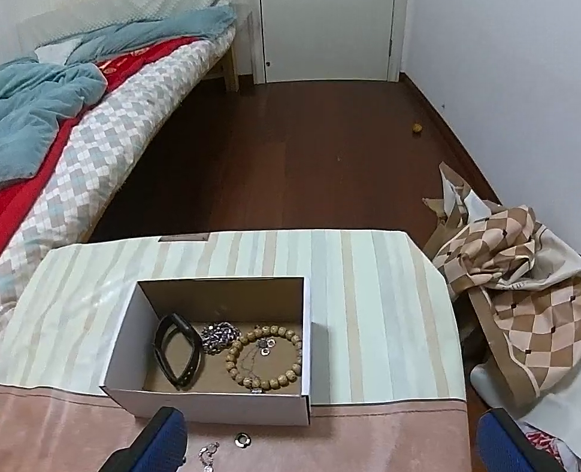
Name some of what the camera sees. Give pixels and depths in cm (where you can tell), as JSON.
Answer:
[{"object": "wooden bead bracelet", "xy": [265, 359]}, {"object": "small ring", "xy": [242, 440]}, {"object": "black band", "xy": [178, 350]}, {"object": "white cardboard box", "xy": [208, 410], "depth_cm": 28.0}]

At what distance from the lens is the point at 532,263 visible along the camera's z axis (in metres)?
0.642

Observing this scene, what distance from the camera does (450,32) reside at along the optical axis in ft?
4.555

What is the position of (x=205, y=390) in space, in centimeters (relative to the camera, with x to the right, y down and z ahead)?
(-8.5, 14.6, 33.0)

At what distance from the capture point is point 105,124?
812mm

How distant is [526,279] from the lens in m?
0.662

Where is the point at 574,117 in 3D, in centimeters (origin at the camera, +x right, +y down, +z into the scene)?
(67.3, -33.7, 68.1)

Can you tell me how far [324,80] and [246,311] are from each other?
2226 millimetres

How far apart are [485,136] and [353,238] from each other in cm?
104.3

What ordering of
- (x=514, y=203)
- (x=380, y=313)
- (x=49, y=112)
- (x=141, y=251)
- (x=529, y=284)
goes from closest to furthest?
(x=380, y=313)
(x=141, y=251)
(x=529, y=284)
(x=49, y=112)
(x=514, y=203)

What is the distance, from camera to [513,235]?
67.2 cm

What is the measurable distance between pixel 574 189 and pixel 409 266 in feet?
2.118

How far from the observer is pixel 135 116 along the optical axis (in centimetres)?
88.2

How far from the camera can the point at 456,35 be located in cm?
133.1

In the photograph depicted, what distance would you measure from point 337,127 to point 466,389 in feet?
4.396

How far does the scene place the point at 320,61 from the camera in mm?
2202

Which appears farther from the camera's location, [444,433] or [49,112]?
[49,112]

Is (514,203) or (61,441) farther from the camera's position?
(514,203)
